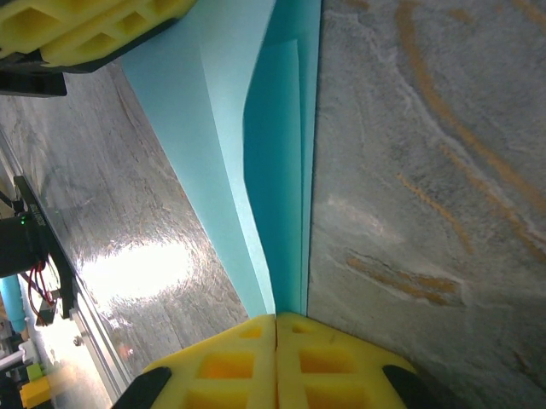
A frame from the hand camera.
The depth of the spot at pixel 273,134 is 8.3cm.
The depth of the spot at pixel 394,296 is 6.8cm.
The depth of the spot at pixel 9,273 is 34.7cm.
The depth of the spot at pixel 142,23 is 9.3cm.
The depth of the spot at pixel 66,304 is 32.9cm.
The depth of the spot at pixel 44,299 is 34.9cm.
